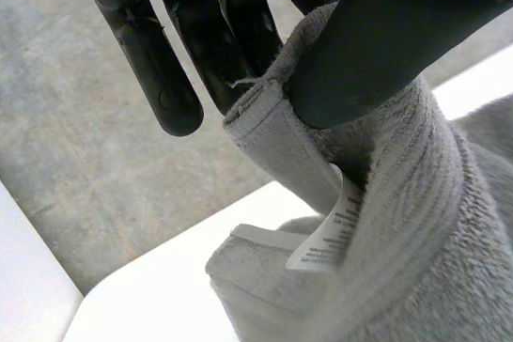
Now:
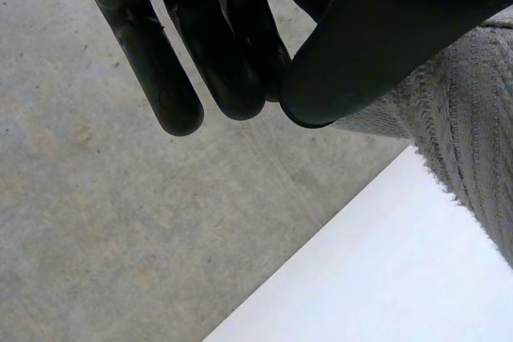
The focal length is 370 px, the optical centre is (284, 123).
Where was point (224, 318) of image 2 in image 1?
[261, 185]
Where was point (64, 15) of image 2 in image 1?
out of view
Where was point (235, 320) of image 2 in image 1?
[273, 189]
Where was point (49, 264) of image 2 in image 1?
[87, 87]
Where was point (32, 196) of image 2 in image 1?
[73, 8]
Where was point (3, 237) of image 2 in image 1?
[41, 46]
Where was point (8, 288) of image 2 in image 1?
[45, 102]
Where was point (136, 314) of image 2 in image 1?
[172, 159]
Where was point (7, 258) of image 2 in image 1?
[44, 70]
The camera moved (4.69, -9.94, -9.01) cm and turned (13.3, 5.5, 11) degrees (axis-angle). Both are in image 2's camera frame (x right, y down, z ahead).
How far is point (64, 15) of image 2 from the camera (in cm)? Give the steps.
In image 1: out of view, so can't triangulate
Depth by eye ≈ 65.1 cm
